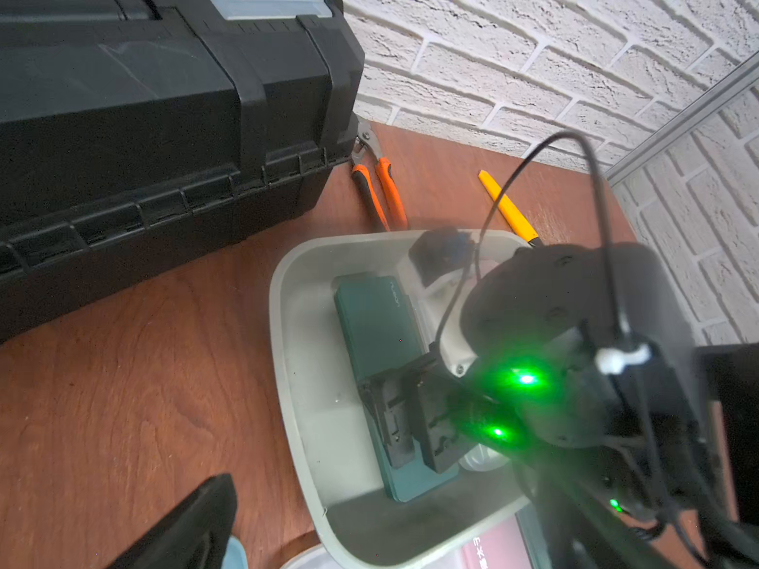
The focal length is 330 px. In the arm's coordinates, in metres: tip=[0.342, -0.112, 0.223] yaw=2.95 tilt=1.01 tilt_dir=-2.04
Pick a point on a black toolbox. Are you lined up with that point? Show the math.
Black toolbox: at (138, 130)
Where the gripper would land if it went straight down: (298, 481)
Offset right in the picture ~ -0.118 m
Offset up in the picture ~ 0.152 m
Picture right, in the arm's axes = (cos(yaw), sin(yaw)) = (cos(2.95), sin(2.95)) = (-0.982, 0.190)
Picture up, in the arm's axes = (-sin(yaw), cos(yaw)) = (-0.190, -0.982)
Move = offset right * picture right + offset up * picture up = -0.118 * (-0.982, 0.190) + 0.152 * (-0.190, -0.982) = (0.087, -0.172) m
Goal = tip + move = (0.342, -0.112) + (0.087, -0.172) = (0.429, -0.284) m
Length of the move = sqrt(0.087**2 + (-0.172)**2) = 0.193 m
Lined up (within 0.02 m)? 0.193 >= 0.02, so no
